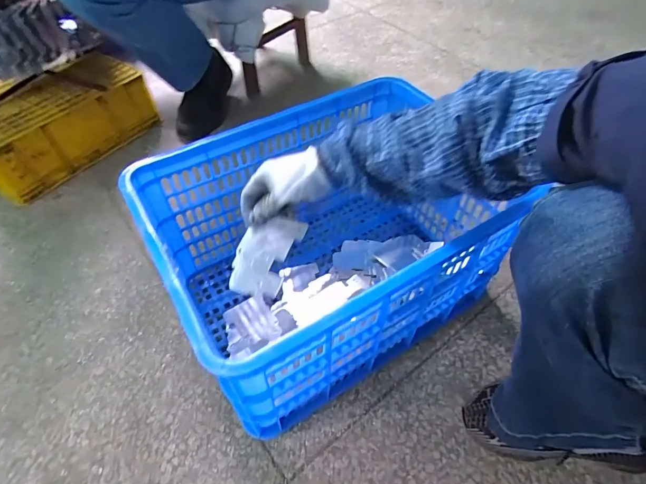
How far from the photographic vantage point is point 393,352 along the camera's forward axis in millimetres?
621

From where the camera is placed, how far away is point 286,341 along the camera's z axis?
36.4cm

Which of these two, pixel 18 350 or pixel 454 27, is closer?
pixel 18 350

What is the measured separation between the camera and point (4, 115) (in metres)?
0.803

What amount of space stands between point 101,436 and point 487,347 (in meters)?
0.597

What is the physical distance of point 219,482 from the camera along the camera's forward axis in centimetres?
51.1

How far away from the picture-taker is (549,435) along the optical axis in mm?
469

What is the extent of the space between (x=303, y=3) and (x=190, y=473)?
113.8cm

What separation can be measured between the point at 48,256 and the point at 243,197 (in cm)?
51.4

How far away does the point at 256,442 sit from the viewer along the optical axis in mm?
542

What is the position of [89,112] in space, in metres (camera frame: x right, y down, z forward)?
(-0.514, -0.284, 0.847)

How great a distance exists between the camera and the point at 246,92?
113.4 centimetres

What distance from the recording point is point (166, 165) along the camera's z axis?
541mm

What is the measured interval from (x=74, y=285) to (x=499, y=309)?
2.511ft

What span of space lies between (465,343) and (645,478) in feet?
0.881

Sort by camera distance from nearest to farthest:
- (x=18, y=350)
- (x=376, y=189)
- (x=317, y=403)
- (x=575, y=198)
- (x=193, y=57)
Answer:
(x=575, y=198) < (x=376, y=189) < (x=317, y=403) < (x=18, y=350) < (x=193, y=57)

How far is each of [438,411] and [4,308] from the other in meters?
0.742

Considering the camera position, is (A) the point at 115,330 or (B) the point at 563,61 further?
(B) the point at 563,61

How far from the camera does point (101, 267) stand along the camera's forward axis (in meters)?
0.734

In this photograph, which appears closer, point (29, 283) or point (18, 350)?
point (18, 350)

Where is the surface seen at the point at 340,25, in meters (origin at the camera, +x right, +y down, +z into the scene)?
(0.063, -0.788, 1.409)

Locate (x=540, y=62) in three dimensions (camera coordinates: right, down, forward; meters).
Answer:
(0.708, -0.587, 1.267)

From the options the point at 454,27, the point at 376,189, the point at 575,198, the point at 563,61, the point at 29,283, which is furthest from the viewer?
the point at 454,27
